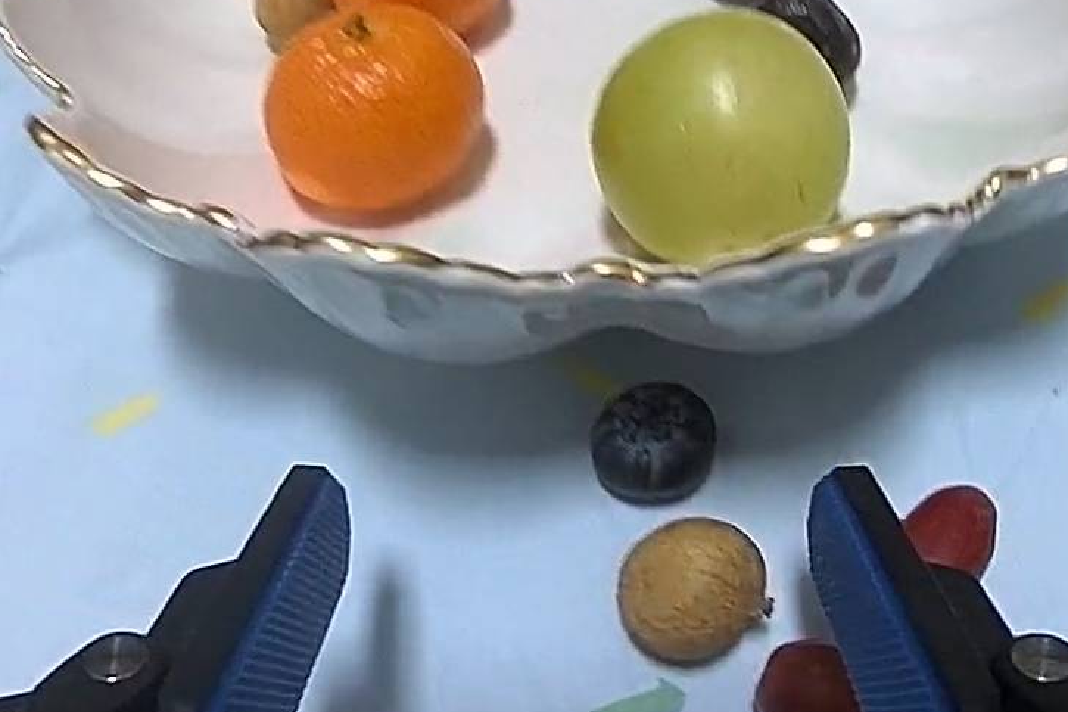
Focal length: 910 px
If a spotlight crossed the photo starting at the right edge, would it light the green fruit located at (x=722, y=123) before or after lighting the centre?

before

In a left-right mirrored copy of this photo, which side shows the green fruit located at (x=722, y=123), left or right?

left

